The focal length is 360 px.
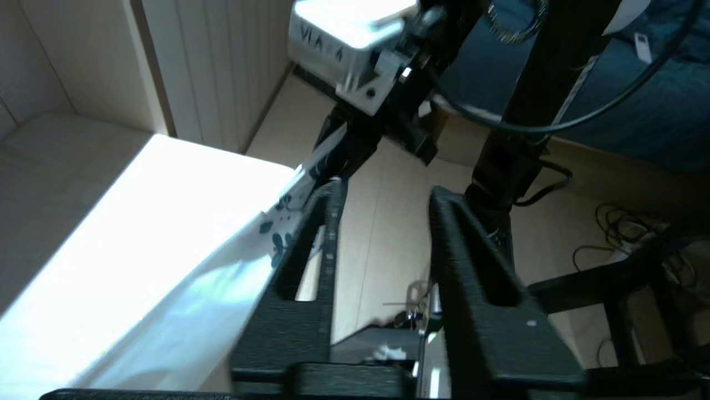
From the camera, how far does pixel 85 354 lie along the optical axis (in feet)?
1.011

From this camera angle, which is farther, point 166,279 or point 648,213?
point 648,213

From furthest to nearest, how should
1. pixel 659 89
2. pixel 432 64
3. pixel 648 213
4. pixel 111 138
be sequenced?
1. pixel 648 213
2. pixel 659 89
3. pixel 111 138
4. pixel 432 64

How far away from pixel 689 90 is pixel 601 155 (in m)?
0.339

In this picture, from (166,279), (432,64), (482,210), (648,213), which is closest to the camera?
(432,64)

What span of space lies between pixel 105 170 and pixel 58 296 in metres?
0.160

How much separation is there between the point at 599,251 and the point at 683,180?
0.484 metres

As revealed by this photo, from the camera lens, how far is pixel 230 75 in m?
1.109

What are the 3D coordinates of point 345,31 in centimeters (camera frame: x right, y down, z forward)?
(-0.5, -9.1, 19.2)

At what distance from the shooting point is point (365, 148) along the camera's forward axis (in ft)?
0.825

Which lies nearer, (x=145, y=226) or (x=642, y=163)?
(x=145, y=226)

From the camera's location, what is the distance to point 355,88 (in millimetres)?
218

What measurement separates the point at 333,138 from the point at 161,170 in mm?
303

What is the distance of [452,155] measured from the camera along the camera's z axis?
1.620 meters

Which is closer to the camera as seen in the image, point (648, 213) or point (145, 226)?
point (145, 226)

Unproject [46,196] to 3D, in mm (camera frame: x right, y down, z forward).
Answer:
(-341, -8, 397)

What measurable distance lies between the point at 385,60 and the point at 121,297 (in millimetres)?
324

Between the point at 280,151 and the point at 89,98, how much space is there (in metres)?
1.086

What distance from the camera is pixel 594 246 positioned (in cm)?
150.4

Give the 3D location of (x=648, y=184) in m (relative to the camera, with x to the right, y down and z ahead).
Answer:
(1.286, -0.084, 1.571)

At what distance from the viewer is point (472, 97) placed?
4.336ft

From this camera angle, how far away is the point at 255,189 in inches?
17.79

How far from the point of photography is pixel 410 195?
1489 millimetres
